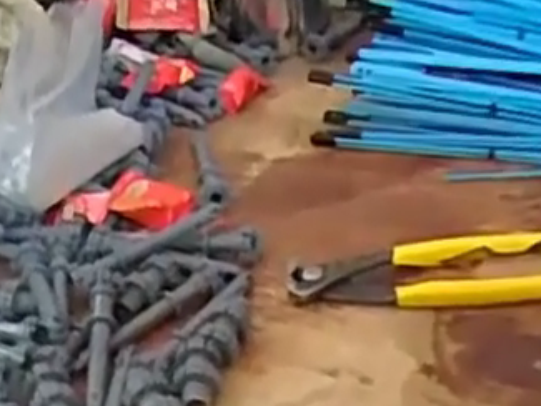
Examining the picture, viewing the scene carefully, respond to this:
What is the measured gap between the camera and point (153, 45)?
0.844 metres

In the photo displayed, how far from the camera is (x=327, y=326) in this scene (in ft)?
1.841

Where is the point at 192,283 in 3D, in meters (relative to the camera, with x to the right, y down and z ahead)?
(-0.044, 0.045, 0.586)

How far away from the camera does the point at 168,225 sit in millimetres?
638

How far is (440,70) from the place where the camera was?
69.4 cm

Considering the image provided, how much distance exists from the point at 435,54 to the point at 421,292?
0.205 metres

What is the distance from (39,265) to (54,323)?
6.7 cm

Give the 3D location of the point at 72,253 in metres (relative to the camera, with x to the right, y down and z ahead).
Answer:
(-0.119, 0.030, 0.624)

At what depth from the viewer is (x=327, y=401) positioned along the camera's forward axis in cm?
52.0

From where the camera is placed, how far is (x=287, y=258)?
61.0cm

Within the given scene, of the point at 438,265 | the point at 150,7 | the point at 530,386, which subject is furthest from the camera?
the point at 150,7

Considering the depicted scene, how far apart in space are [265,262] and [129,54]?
26.9 centimetres

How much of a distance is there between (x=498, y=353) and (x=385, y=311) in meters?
0.068

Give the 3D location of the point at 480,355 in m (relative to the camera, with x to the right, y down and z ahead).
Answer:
(0.103, 0.075, 0.525)

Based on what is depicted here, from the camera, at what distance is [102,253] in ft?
2.044

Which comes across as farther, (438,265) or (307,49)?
(307,49)

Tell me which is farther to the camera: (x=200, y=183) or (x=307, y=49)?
(x=307, y=49)

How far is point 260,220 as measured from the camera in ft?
2.111

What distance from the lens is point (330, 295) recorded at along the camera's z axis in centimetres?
57.4

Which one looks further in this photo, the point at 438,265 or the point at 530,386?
the point at 438,265

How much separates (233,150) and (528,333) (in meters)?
0.263

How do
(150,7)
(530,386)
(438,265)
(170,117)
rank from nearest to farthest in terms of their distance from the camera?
(530,386)
(438,265)
(170,117)
(150,7)

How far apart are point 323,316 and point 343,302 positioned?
1.5 cm
